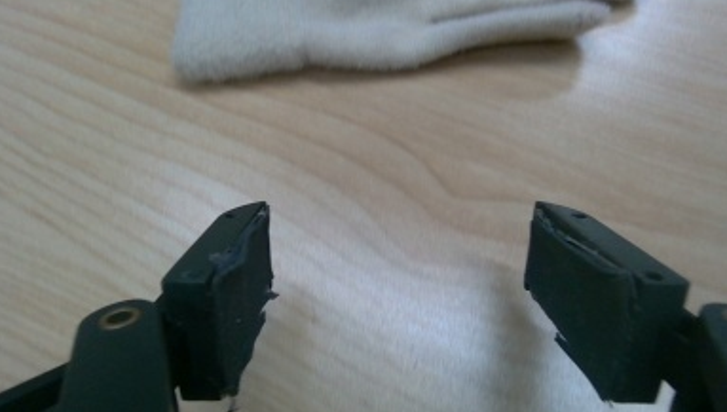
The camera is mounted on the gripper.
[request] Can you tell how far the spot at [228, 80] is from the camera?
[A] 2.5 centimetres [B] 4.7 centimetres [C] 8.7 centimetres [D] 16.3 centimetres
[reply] [D] 16.3 centimetres
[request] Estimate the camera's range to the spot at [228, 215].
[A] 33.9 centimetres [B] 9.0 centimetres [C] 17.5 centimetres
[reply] [B] 9.0 centimetres
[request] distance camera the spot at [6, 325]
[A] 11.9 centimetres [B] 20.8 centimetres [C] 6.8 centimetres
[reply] [A] 11.9 centimetres
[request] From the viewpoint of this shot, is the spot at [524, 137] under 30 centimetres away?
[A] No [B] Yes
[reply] [B] Yes
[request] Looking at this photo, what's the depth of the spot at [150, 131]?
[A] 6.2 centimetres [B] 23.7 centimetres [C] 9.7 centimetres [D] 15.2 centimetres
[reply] [D] 15.2 centimetres
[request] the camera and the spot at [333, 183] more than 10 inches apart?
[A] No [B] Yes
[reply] [A] No
